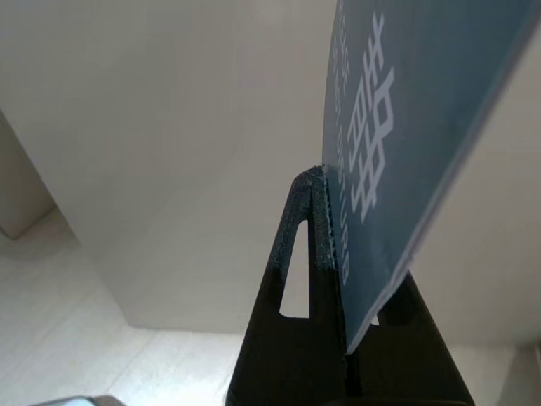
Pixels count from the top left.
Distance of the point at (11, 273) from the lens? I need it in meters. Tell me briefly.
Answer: The point at (11, 273) sits 1.111m from the camera.
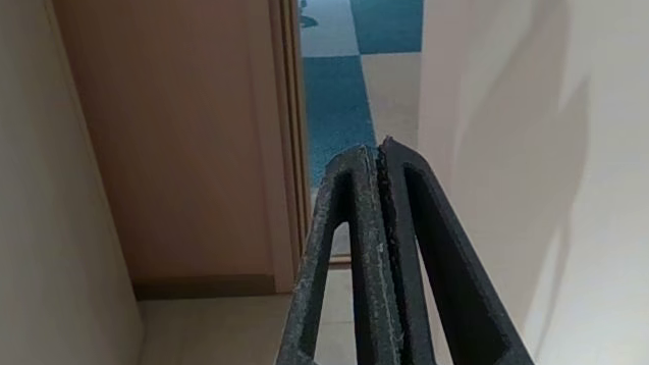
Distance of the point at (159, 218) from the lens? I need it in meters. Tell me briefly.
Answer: The point at (159, 218) sits 1.110m from the camera.
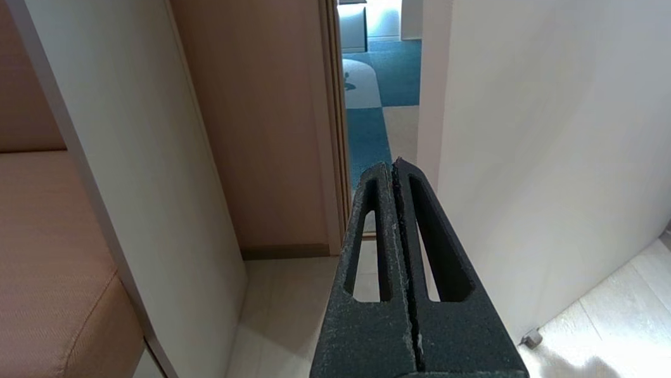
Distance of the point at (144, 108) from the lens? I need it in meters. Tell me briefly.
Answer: The point at (144, 108) sits 0.675m from the camera.
